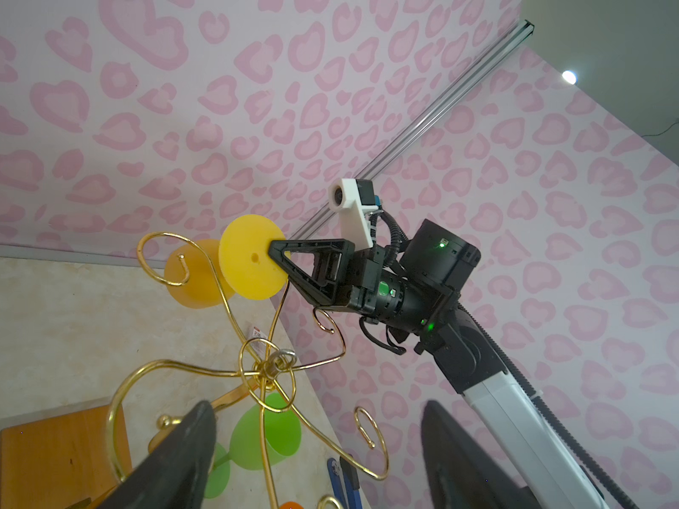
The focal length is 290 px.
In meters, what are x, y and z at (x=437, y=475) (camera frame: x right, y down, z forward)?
(0.028, 0.059, 0.085)

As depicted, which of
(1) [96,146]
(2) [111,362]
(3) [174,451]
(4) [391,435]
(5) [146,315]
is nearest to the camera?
(3) [174,451]

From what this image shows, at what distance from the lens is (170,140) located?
444 millimetres

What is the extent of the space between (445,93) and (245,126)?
1.818 feet

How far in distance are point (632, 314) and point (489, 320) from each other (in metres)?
0.253

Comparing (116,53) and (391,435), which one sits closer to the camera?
(116,53)

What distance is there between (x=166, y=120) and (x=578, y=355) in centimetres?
90.6

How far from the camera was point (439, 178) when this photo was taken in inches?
31.36

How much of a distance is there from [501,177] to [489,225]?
114 millimetres

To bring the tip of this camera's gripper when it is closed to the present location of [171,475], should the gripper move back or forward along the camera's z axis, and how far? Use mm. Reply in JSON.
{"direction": "back", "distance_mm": 29}

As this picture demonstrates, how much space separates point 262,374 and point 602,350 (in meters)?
0.752

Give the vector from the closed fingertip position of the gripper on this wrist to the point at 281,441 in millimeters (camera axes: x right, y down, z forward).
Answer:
(-76, 201, 311)

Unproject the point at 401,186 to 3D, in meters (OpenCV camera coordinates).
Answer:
(0.173, -0.181, 0.833)

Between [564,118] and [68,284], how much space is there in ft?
3.470

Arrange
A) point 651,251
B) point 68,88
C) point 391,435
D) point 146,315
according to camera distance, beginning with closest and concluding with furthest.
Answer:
1. point 68,88
2. point 146,315
3. point 651,251
4. point 391,435

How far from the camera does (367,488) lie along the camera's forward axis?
77.4 centimetres

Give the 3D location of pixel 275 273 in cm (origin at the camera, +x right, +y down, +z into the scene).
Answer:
(-6.4, 1.8, 27.5)

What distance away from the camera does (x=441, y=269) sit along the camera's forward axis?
1.051ft

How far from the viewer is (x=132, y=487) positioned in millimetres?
57

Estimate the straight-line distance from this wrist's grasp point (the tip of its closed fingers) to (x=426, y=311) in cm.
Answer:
26.8

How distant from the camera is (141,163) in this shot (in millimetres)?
442

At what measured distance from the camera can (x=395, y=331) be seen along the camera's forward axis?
0.354 meters

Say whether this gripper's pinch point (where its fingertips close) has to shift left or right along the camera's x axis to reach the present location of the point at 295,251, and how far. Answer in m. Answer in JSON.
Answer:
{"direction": "left", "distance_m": 0.037}

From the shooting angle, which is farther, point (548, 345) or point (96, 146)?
point (548, 345)

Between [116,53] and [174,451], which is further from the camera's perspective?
[116,53]

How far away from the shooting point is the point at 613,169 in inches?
26.41

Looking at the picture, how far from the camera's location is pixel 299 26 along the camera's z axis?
1.441ft
